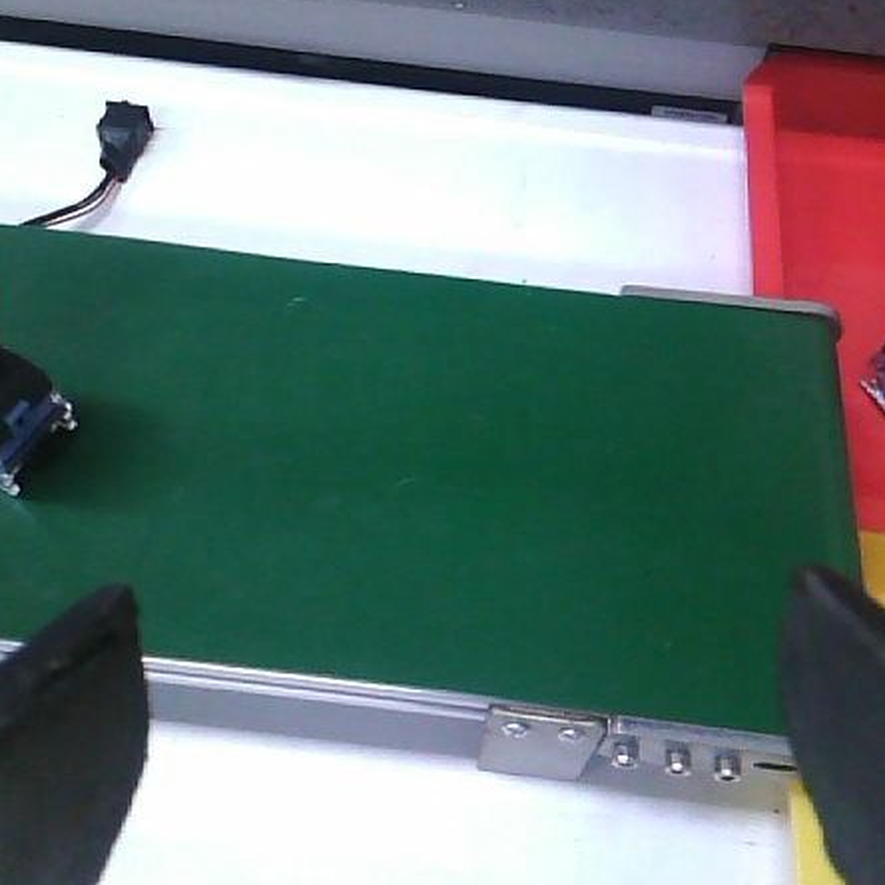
Q: Is the small black connector @ (124, 128) leftwards compared to the claw?
A: yes
Q: As viewed from the wrist camera, by how much is the small black connector @ (124, 128) above or below the gripper's line? Roughly is fine. Spell it out.
A: up by twenty-three millimetres
Q: The small black connector @ (124, 128) — depth? Roughly is fine. Spell it out.
A: four hundred fifty-five millimetres
